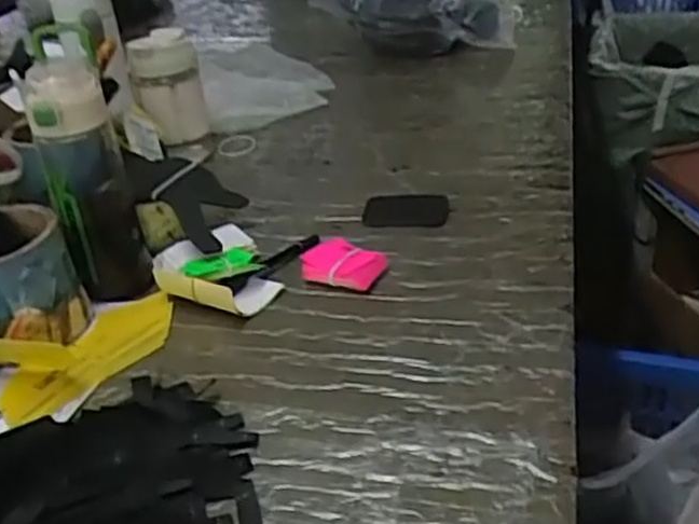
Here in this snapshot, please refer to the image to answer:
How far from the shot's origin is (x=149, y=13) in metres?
1.647

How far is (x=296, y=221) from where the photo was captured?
847 mm

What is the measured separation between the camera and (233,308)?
694 millimetres

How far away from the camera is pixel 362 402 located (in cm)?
58.8

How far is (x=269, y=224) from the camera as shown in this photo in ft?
2.743

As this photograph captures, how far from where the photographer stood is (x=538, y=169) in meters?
0.893

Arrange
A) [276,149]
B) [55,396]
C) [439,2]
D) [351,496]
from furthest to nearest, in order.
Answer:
1. [439,2]
2. [276,149]
3. [55,396]
4. [351,496]

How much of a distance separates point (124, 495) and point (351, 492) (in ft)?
0.468

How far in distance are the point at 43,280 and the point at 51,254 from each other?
22mm

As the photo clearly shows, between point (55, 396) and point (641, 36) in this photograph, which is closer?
point (55, 396)

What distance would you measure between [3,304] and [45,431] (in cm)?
12.2

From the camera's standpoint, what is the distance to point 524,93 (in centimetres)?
110.8

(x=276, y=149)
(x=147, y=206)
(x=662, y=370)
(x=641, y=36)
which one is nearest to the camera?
(x=147, y=206)

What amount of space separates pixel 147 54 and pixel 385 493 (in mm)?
625

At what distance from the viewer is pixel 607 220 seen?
161.6 cm

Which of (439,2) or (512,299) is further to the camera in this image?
(439,2)

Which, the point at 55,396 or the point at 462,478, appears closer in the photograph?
the point at 462,478

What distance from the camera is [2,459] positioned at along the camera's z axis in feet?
1.767

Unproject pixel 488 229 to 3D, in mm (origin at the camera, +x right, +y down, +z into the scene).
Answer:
(138, -33, 789)

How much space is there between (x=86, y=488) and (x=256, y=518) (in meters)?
0.108

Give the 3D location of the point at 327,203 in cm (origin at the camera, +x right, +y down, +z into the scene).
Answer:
(-2.4, -6.4, 86.4)

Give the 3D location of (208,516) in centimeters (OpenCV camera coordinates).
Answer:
(-9.0, 16.3, 50.5)

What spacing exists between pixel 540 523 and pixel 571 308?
8.74 inches
